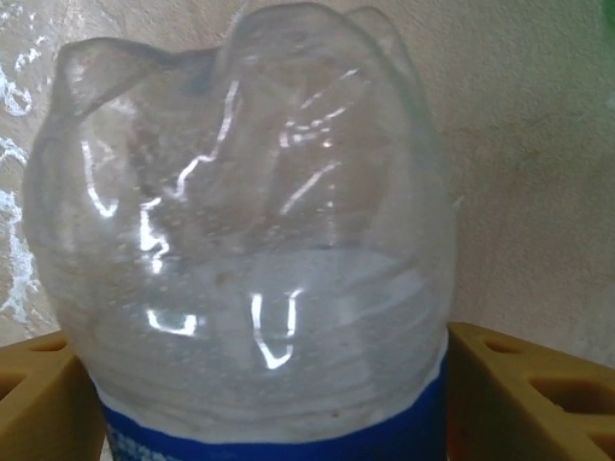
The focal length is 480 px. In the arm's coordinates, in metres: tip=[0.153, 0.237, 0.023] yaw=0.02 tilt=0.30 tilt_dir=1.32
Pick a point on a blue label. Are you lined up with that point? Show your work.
Blue label: at (413, 438)
Spot straight below the gripper: (275, 344)
Offset right in the image ≈ 0.018 m
Offset up in the image ≈ 0.002 m
Image right, in the arm's axes = (cos(yaw), sin(yaw)) = (cos(0.02), sin(0.02)) = (1.000, 0.020)
Image up, in the arm's axes = (-sin(yaw), cos(yaw)) = (-0.020, 1.000)
Move = offset right × image right + offset up × image up = 0.018 × (1.000, 0.020) + 0.002 × (-0.020, 1.000) = (0.018, 0.002) m
Target = tip + move = (0.153, 0.237) + (0.018, 0.002) = (0.171, 0.239) m
Distance to move = √(0.018² + 0.002²) = 0.018 m
Lined up (within 0.02 m)? 0.018 < 0.02, so yes
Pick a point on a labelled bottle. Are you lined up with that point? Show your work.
Labelled bottle: at (294, 342)
Spot straight below the gripper: (275, 344)
Offset right in the image ≈ 0.000 m
Offset up in the image ≈ 0.017 m
Image right, in the arm's axes = (cos(yaw), sin(yaw)) = (cos(0.02), sin(0.02)) = (1.000, 0.020)
Image up, in the arm's axes = (-sin(yaw), cos(yaw)) = (-0.020, 1.000)
Move = offset right × image right + offset up × image up = 0.000 × (1.000, 0.020) + 0.017 × (-0.020, 1.000) = (0.000, 0.017) m
Target = tip + move = (0.153, 0.237) + (0.000, 0.017) = (0.153, 0.254) m
Distance to move = √(0.000² + 0.017²) = 0.017 m
Lined up (within 0.02 m)? 0.017 < 0.02, so yes
